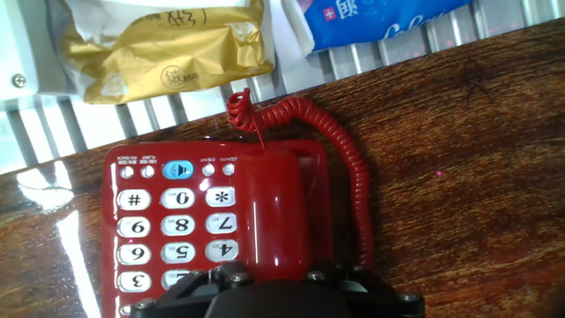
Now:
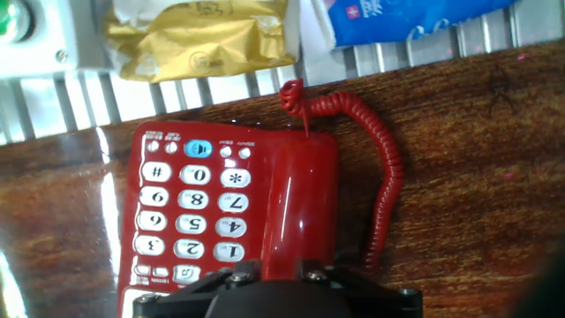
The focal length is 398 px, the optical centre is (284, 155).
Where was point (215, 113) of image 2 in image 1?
[192, 130]
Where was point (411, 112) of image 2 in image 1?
[392, 110]
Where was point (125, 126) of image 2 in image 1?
[92, 155]
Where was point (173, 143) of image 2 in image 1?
[149, 167]
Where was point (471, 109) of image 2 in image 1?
[450, 102]
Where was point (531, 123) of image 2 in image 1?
[508, 110]
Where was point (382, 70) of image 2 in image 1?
[359, 71]
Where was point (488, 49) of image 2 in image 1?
[459, 43]
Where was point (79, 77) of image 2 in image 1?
[36, 105]
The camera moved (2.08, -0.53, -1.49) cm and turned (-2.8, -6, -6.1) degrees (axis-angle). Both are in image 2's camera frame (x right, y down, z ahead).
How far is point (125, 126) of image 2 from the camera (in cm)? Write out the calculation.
Same point in image 1: (92, 155)
Lens distortion: small
With the camera's turn undone = (92, 155) rotated by (2.8, 6, 6.1) degrees = (143, 119)
Disparity in x = 143 - 125 = 18 px
Pixels from centre = 143 - 284 = -141 px
Depth = (focal length · move right - pixels from centre · move ahead) / disparity = (398 · 2.08 - (-141) · (-1.49)) / 18 = (827.84 - 210.09) / 18 = 617.75 / 18 = 34.3 cm
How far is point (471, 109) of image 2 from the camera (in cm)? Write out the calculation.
Same point in image 1: (450, 102)
Lens distortion: small
With the camera's turn undone = (450, 102) rotated by (2.8, 6, 6.1) degrees = (509, 100)
Disparity in x = 509 - 471 = 38 px
Pixels from centre = 509 - 284 = 225 px
Depth = (focal length · move right - pixels from centre · move ahead) / disparity = (398 · 2.08 - 225 · (-1.49)) / 38 = (827.84 - (-335.25)) / 38 = 1163.09 / 38 = 30.6 cm
